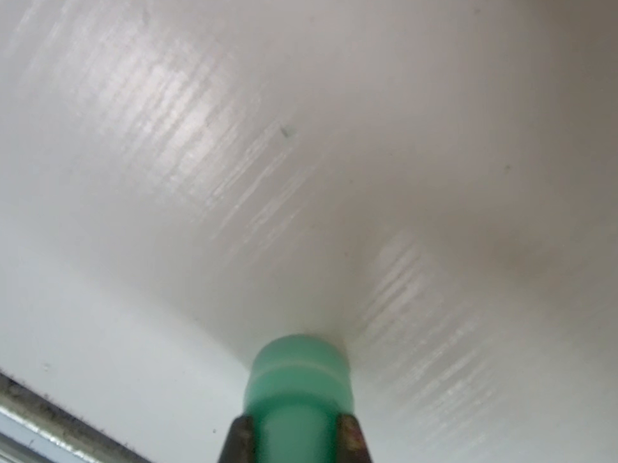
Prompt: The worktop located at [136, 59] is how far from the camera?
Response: Approx. 7.6 centimetres

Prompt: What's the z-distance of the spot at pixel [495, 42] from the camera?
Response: Approx. 7.5 centimetres

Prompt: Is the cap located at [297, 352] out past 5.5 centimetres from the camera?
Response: Yep

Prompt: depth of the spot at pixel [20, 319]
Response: Approx. 10.4 centimetres

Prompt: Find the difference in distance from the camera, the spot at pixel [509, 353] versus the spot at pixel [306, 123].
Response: Approx. 2.6 centimetres

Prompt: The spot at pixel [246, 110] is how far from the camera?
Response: Approx. 8.0 centimetres

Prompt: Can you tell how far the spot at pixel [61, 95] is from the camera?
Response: Approx. 7.9 centimetres

